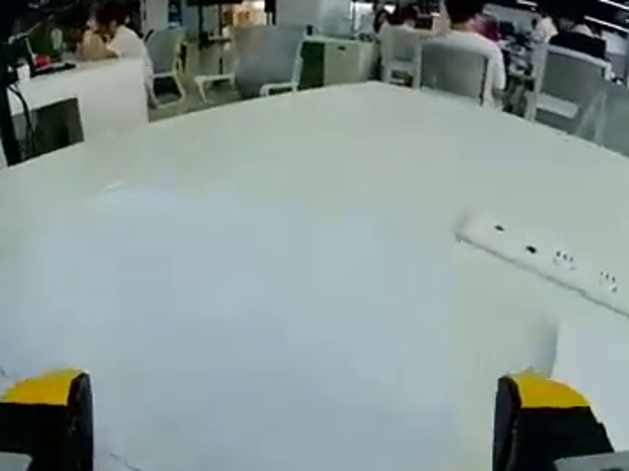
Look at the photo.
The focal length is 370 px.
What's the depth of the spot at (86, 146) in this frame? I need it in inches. 16.5in
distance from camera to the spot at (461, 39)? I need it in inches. 64.8in
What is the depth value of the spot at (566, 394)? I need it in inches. 3.0in
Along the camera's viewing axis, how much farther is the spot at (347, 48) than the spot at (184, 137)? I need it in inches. 104.6in
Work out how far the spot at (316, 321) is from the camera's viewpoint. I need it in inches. 7.5in
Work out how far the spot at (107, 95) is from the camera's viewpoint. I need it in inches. 61.2in
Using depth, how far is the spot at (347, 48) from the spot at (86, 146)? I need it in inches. 125.7in
